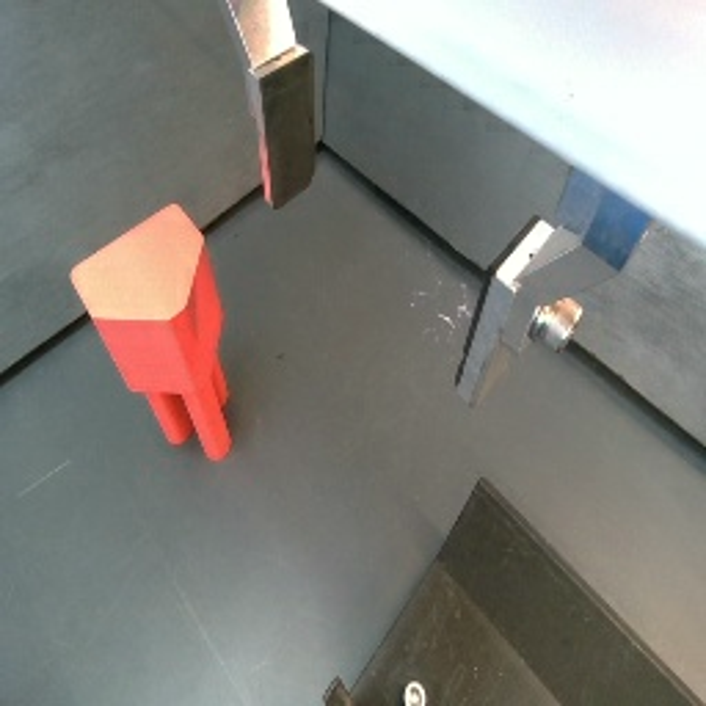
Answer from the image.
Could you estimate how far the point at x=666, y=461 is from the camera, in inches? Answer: Somewhere near 10 in.
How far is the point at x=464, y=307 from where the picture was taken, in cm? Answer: The depth is 31 cm.
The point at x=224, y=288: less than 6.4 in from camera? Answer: no
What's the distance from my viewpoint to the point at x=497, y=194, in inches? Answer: Depth: 12 in.
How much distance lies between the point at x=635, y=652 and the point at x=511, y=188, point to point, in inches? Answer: My estimate is 8 in.
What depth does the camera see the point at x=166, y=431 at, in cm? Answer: Approximately 25 cm.
